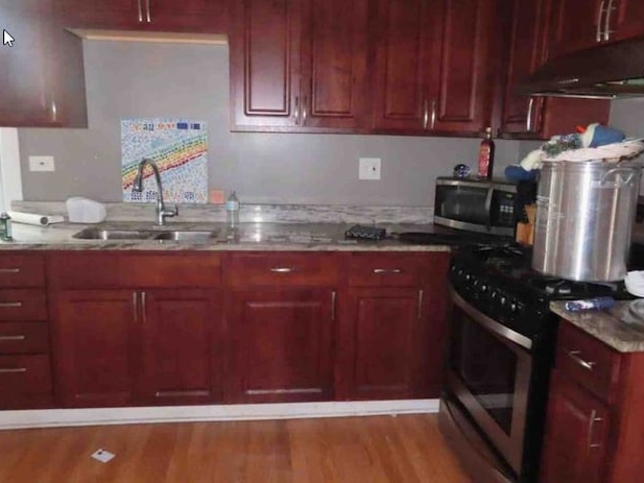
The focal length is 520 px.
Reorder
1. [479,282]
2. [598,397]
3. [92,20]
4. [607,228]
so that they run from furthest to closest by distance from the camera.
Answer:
[92,20]
[479,282]
[607,228]
[598,397]

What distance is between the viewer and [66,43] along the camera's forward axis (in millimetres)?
2544

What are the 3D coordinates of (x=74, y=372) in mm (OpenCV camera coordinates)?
(-1140, 606, 2403)

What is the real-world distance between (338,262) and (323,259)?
2.9 inches

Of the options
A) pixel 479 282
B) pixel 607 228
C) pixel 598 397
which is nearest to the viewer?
pixel 598 397

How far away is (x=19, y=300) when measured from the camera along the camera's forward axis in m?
2.32

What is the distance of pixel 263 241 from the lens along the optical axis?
7.96 ft

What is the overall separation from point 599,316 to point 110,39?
2597 mm

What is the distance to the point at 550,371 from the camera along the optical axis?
5.38ft

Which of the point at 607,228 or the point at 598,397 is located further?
the point at 607,228

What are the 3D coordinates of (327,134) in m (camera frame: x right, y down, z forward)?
(0.03, -0.61, 2.94)

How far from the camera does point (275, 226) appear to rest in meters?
2.86

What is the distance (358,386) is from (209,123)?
1.61 meters

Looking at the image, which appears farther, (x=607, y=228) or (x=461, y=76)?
(x=461, y=76)

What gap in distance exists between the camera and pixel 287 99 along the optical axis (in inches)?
102

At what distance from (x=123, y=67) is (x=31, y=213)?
3.07ft

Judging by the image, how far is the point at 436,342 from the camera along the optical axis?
2.56m

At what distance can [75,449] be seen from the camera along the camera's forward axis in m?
2.31

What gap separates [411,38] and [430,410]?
1887 millimetres

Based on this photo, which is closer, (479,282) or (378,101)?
(479,282)

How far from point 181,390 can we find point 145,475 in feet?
1.36

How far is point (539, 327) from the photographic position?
1.63m

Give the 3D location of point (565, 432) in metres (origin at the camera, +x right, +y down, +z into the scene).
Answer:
(0.73, 0.57, 1.56)
